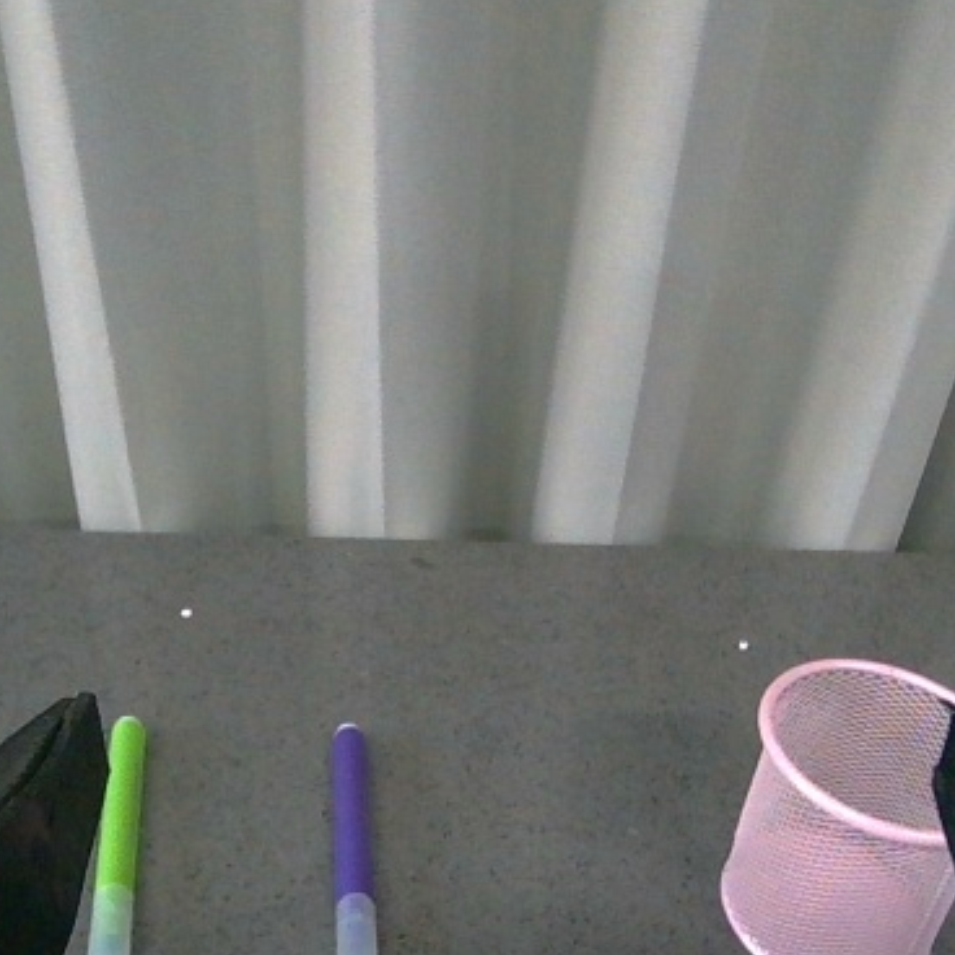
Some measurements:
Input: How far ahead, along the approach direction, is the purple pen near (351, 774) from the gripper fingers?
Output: Roughly 26.9 cm.
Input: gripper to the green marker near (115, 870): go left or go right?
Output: Left!
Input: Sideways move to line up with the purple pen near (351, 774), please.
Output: I'd say 3.8 cm to the left.
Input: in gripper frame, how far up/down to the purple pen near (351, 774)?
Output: The gripper should go 26.1 cm down.
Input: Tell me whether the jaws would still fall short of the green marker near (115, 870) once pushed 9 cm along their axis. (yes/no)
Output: Yes.
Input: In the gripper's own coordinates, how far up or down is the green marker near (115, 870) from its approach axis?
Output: The gripper should go 25.7 cm down.
